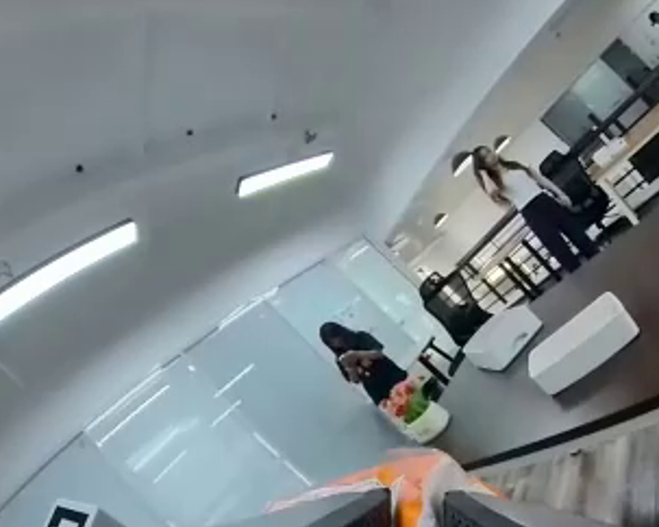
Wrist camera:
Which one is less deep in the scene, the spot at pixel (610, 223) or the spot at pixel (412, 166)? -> The spot at pixel (610, 223).
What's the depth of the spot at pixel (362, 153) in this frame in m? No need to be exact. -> 4.6 m.
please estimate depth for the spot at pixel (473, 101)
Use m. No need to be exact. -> 3.4 m.
